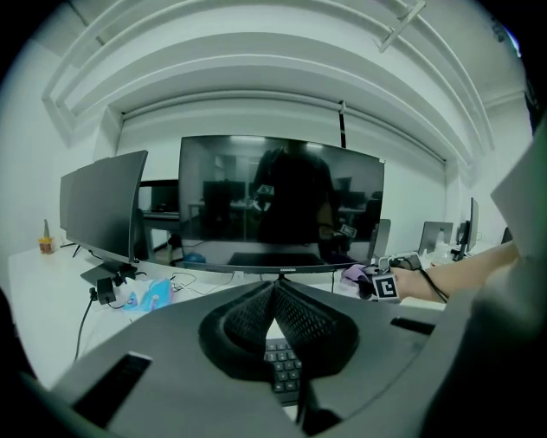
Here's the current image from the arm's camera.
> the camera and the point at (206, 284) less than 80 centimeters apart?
Yes.
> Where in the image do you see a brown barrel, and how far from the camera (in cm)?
Not in view.
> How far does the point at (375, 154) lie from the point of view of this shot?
80.5 centimeters.
